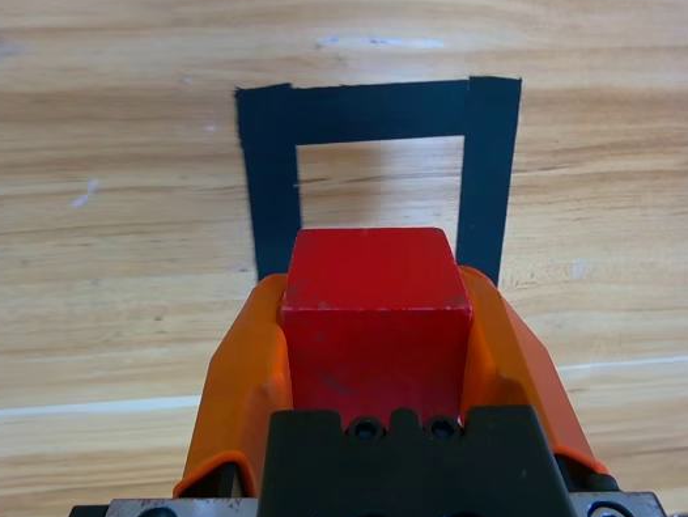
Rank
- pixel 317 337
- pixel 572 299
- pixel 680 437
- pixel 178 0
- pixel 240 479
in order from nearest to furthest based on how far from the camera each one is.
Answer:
1. pixel 240 479
2. pixel 317 337
3. pixel 178 0
4. pixel 572 299
5. pixel 680 437

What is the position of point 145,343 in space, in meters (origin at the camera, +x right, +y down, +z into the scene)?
(-0.084, 0.036, 0.217)

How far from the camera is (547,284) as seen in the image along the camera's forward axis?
224 mm

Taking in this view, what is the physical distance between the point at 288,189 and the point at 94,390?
12.6 cm

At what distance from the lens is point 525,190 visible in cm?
20.4

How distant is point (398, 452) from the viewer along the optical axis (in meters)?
0.07

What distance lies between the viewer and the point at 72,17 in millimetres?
164

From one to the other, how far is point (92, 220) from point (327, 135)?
0.09 m

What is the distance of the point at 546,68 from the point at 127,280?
17.8 centimetres

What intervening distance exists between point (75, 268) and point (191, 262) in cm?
4.5

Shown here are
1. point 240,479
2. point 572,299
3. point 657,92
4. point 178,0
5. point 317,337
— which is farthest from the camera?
point 572,299

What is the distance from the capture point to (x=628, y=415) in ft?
0.85

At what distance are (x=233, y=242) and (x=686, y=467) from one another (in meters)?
0.27

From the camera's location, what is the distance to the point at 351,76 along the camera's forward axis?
0.591 feet

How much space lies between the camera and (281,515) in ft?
0.21

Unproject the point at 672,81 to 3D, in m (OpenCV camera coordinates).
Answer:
(0.122, -0.066, 0.192)

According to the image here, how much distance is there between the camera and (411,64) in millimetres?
180

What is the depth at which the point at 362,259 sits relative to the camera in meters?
0.13

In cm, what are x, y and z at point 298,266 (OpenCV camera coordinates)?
(-1.1, 0.2, 12.4)

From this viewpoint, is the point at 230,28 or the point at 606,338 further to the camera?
the point at 606,338

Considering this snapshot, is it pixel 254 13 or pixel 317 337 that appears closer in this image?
pixel 317 337

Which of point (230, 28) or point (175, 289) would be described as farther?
point (175, 289)

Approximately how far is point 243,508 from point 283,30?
0.15 meters
